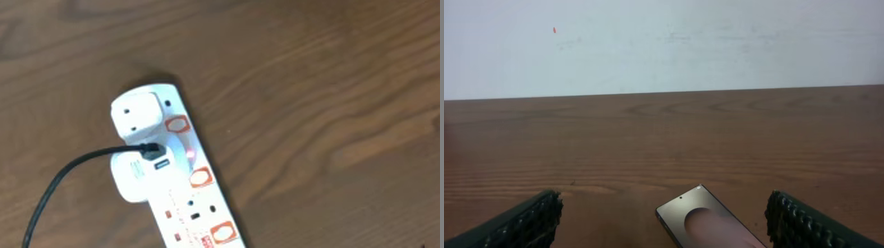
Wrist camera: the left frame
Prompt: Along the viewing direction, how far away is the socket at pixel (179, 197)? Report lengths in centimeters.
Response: 37.8

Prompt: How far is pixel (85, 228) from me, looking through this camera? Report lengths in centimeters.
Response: 40.3

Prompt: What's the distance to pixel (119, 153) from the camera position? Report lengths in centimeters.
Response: 36.1

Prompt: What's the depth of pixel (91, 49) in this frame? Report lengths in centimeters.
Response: 44.5

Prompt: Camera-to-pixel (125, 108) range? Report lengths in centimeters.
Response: 39.7

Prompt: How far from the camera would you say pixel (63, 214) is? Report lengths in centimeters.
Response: 40.7

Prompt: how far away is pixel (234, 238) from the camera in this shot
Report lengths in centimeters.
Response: 37.4

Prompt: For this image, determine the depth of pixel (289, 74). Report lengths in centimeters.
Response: 42.8

